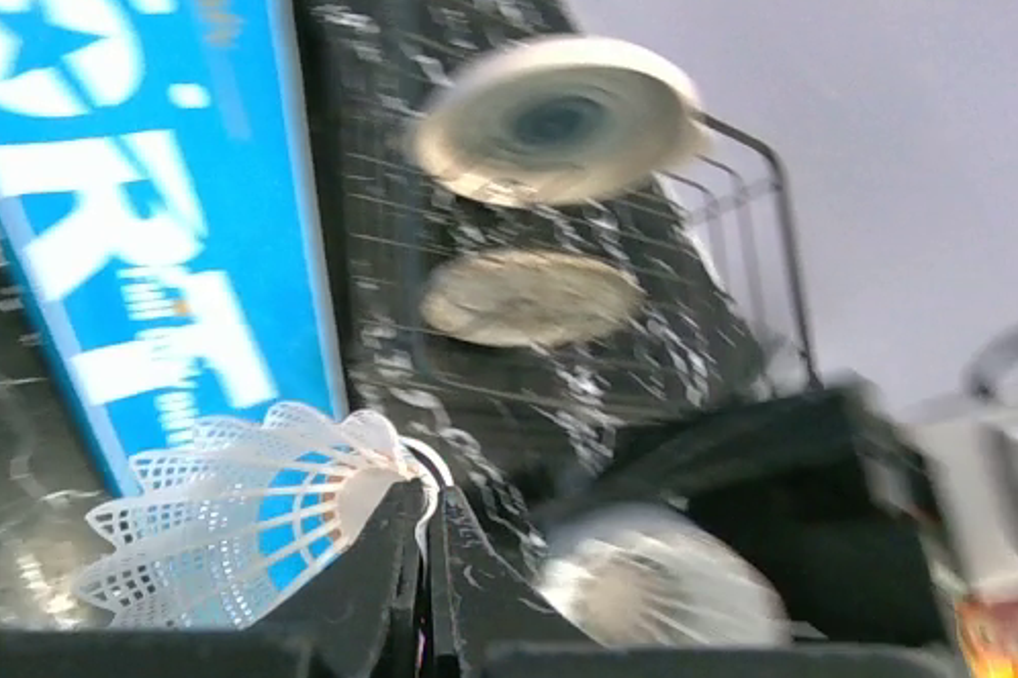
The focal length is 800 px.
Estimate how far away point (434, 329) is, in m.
0.563
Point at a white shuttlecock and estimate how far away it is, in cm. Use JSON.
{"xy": [632, 574], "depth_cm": 23.9}
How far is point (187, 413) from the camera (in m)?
0.441
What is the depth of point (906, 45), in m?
0.650
